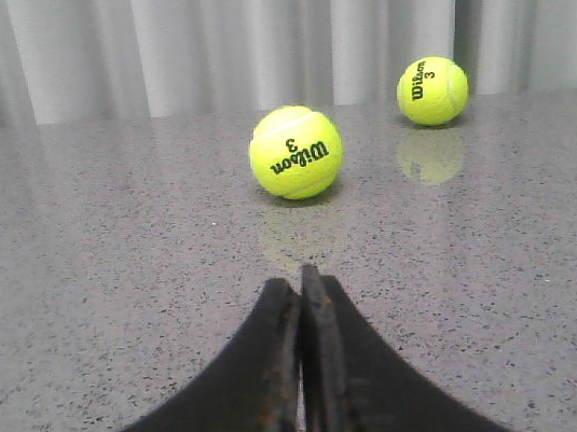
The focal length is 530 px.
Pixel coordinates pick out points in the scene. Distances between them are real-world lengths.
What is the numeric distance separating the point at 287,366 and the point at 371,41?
0.592 metres

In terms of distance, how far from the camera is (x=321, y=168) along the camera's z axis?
0.362 metres

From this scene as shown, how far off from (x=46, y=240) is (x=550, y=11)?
1.973 ft

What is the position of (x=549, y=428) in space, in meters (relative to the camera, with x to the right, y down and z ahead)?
(0.092, 0.075, 0.190)

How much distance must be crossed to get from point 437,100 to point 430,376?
336mm

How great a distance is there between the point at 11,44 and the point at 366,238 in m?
0.516

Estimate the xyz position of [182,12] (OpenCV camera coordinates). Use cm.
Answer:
(-12.2, -23.6, 60.6)

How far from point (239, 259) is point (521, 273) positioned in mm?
155

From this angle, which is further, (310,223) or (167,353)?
(310,223)

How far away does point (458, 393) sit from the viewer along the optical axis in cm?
20.8

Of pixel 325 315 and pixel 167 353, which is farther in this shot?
pixel 167 353

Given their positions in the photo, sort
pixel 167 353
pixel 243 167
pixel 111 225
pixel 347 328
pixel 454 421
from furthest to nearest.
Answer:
pixel 243 167 > pixel 111 225 > pixel 167 353 > pixel 347 328 > pixel 454 421

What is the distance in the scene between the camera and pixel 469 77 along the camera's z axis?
646 millimetres

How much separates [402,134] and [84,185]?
11.51 inches

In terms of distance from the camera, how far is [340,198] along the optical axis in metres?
0.383

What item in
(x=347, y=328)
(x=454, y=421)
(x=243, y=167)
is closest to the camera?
(x=454, y=421)

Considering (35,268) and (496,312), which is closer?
(496,312)

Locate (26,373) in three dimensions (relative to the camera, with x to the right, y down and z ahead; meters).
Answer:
(-0.117, 0.070, 0.244)

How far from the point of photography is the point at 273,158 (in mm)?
358

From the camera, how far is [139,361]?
0.795ft

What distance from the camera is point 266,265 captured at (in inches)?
12.07

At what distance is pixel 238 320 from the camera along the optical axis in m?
0.261

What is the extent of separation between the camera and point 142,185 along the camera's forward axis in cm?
44.1
